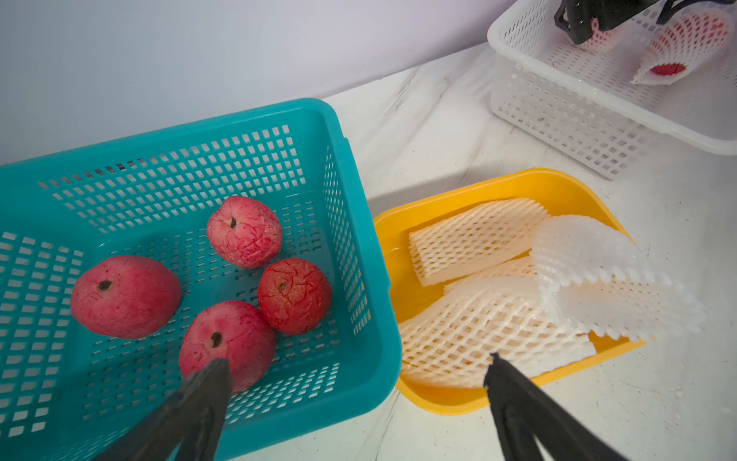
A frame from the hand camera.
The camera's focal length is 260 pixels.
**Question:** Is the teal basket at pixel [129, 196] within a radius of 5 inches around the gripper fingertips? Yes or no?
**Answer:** No

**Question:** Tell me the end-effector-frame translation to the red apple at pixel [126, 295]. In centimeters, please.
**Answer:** Go 20.6 centimeters left, 6.3 centimeters down and 11.4 centimeters forward.

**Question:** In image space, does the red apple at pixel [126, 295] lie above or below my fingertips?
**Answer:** The red apple at pixel [126, 295] appears above the fingertips in the image.

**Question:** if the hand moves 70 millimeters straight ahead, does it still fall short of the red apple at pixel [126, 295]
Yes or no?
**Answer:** Yes

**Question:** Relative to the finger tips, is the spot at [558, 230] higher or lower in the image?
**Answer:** In the image, the spot at [558, 230] appears higher than the finger tips.

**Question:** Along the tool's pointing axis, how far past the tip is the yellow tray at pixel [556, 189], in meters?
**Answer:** 0.199 meters more.

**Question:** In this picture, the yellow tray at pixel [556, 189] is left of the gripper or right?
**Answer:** Should be right.

